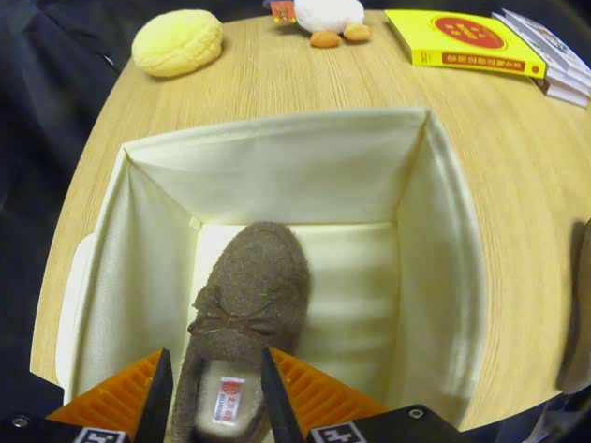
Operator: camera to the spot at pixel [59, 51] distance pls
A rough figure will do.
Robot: Its depth is about 57 centimeters.
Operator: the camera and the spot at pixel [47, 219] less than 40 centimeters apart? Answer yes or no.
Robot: no
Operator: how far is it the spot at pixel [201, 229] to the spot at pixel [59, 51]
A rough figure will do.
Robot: Estimated: 86 centimeters.
